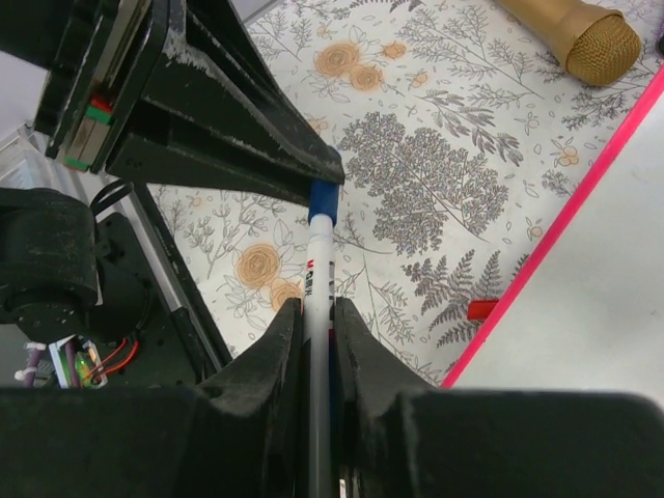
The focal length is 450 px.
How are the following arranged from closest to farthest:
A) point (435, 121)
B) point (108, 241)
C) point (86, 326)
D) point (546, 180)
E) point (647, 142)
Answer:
point (647, 142) < point (86, 326) < point (546, 180) < point (435, 121) < point (108, 241)

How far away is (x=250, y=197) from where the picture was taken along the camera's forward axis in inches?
15.91

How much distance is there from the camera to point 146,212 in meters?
0.430

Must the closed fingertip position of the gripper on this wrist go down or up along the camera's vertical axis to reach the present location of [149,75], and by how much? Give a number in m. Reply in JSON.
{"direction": "up", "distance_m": 0.069}

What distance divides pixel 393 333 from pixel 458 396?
0.301 meters

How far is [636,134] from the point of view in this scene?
0.174 meters

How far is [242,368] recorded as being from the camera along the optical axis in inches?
3.31

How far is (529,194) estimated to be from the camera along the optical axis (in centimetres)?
33.9

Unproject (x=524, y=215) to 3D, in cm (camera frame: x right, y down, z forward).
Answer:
(14.2, -2.5, 33.4)

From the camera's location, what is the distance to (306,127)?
17.9 centimetres

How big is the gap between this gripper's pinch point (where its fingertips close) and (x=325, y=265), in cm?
1.7

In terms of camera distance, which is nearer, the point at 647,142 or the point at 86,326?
the point at 647,142

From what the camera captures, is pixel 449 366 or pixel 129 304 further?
pixel 129 304

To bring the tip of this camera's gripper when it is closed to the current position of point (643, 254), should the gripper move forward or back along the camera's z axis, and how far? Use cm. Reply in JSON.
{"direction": "forward", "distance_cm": 3.3}

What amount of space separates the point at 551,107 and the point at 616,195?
8.27 inches

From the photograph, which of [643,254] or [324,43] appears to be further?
[324,43]

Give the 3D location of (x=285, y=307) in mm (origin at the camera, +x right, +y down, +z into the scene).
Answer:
(-13, 16, 126)

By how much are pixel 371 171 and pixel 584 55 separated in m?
0.177

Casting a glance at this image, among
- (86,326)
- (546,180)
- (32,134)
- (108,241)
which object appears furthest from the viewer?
(32,134)

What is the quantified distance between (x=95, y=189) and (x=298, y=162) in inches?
14.81

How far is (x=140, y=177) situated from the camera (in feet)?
0.514

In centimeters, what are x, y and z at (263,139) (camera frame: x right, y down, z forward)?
(-2.4, -3.7, 15.3)

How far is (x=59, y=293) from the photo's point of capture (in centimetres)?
27.2

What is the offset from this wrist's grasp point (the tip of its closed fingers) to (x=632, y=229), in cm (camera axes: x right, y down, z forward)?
(12.6, -2.8, 3.3)

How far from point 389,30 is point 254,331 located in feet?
1.026

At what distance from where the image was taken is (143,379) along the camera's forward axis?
0.356 m

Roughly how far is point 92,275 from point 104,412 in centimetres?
29.4
